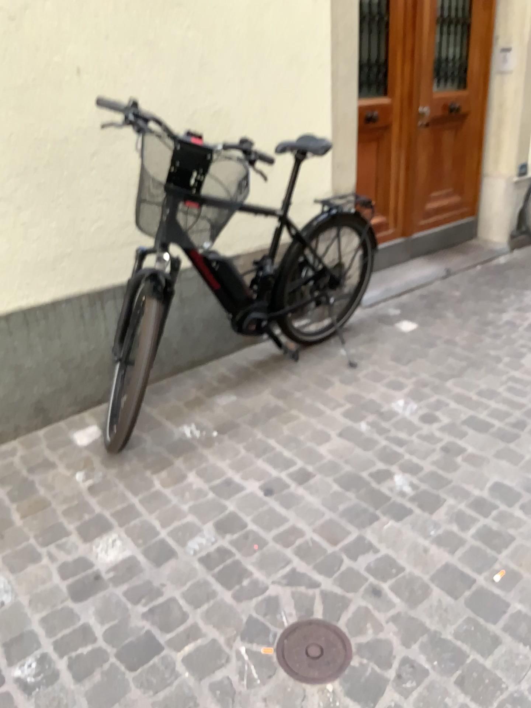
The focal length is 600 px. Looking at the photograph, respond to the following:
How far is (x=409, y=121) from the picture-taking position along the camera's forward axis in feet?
12.5

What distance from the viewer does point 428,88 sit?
388 centimetres

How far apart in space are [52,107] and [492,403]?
2.07 metres

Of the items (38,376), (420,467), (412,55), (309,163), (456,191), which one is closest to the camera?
(420,467)

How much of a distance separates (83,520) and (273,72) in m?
2.08

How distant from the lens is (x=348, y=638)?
4.99ft

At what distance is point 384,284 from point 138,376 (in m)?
2.27

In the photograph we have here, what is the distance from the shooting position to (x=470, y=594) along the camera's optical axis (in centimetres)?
163

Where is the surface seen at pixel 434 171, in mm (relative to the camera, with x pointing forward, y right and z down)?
(4242, 1189, -1280)

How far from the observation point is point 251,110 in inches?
107

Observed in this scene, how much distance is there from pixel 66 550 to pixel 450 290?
281 centimetres

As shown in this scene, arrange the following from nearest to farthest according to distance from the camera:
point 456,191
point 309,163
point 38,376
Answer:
point 38,376
point 309,163
point 456,191

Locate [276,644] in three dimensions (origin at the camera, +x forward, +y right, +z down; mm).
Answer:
(1518, 25, 742)

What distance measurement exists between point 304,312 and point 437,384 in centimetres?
74

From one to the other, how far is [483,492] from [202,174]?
4.65ft

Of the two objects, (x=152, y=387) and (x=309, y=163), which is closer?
(x=152, y=387)

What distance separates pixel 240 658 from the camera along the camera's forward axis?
149 centimetres

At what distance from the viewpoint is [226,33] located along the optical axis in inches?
99.5

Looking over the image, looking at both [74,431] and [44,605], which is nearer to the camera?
[44,605]

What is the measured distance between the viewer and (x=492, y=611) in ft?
5.20

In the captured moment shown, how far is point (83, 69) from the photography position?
219cm

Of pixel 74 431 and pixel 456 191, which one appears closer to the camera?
pixel 74 431

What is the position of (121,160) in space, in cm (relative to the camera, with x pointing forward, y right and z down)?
(241, -58, -77)
